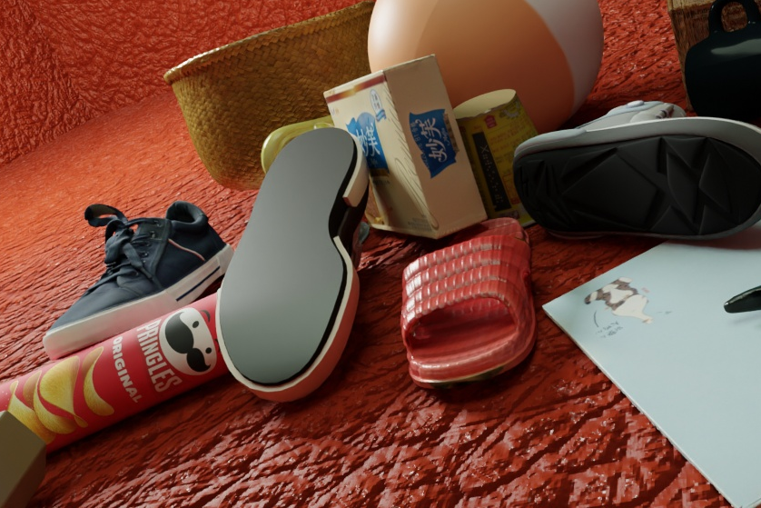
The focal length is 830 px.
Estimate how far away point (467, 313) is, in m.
0.612
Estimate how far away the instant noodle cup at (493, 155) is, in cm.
78.8
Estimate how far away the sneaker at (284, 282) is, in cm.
72.9
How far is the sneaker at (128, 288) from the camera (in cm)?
82.7
